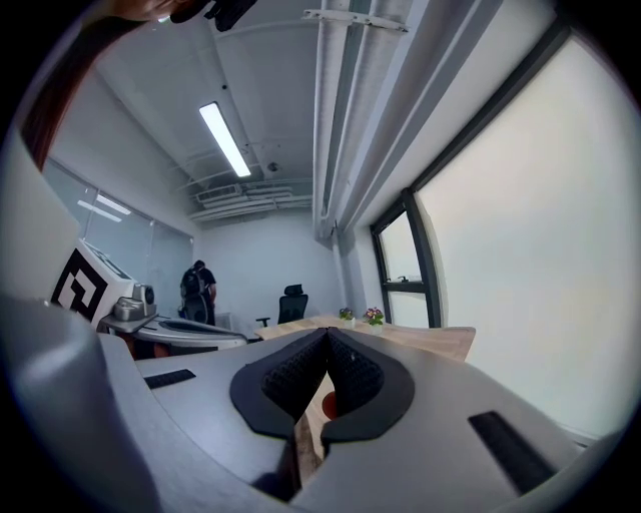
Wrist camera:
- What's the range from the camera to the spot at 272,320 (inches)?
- Roughly 111.4 inches from the viewpoint.
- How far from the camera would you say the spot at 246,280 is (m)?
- Roughly 2.937 metres.
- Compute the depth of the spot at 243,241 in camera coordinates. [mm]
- Around 3096 millimetres.
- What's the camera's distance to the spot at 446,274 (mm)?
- 1015 millimetres from the camera.
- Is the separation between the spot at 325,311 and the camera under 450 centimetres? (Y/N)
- Y
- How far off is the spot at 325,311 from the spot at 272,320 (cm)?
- roughly 108.0 centimetres
